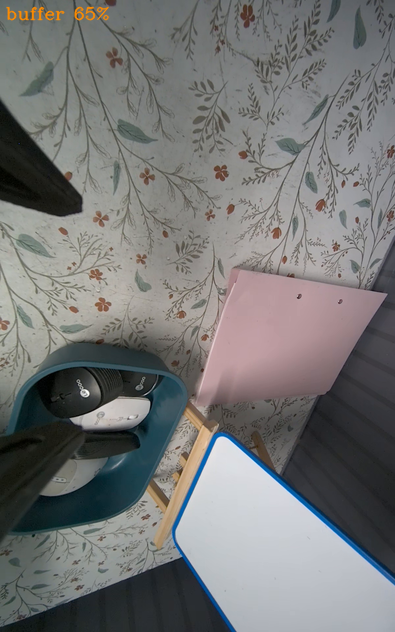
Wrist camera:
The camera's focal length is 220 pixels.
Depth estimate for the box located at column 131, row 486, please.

The box located at column 131, row 486 sits 0.32 m from the camera.

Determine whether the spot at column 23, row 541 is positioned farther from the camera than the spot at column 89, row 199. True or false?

True.

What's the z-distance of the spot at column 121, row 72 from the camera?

Relative to the camera, the spot at column 121, row 72 sits at a depth of 0.19 m.

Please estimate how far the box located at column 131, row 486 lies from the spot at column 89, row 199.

As the crow flies, the box located at column 131, row 486 to the spot at column 89, row 199 is 0.38 m.

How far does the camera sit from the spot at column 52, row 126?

Along the camera's viewing axis, the spot at column 52, row 126 is 0.19 m out.

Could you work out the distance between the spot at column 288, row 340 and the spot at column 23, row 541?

The vector from the spot at column 288, row 340 to the spot at column 23, row 541 has a length of 0.51 m.

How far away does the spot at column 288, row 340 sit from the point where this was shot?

The spot at column 288, row 340 is at a depth of 0.37 m.

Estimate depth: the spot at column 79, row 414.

Judging by eye, the spot at column 79, row 414 is 0.24 m from the camera.

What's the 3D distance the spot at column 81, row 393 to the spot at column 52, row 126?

Going straight from the spot at column 81, row 393 to the spot at column 52, row 126 covers 0.25 m.

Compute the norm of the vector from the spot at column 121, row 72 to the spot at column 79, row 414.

The actual distance between the spot at column 121, row 72 and the spot at column 79, row 414 is close to 0.33 m.

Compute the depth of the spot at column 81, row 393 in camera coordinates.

The estimated depth of the spot at column 81, row 393 from the camera is 0.23 m.

